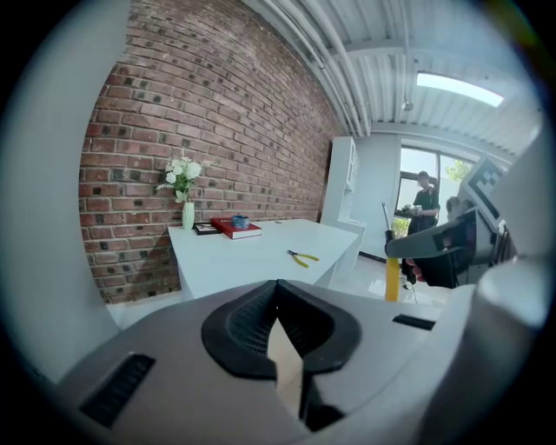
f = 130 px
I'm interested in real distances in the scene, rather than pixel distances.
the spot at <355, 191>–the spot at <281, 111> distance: 2.21 m.
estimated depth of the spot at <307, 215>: 1.53 m.
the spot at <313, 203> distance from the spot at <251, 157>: 1.04 m.
